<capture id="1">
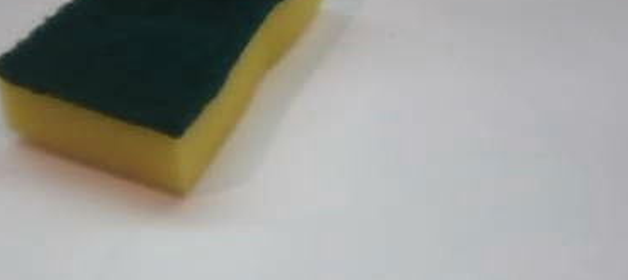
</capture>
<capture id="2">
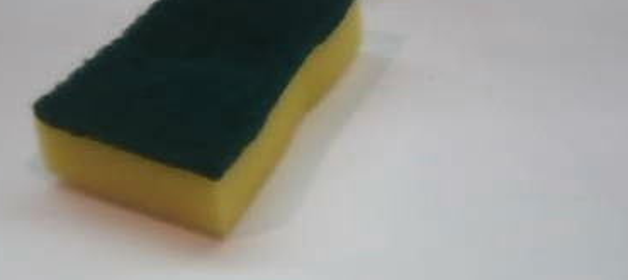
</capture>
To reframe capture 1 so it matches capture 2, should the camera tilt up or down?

up

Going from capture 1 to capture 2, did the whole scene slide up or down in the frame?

down

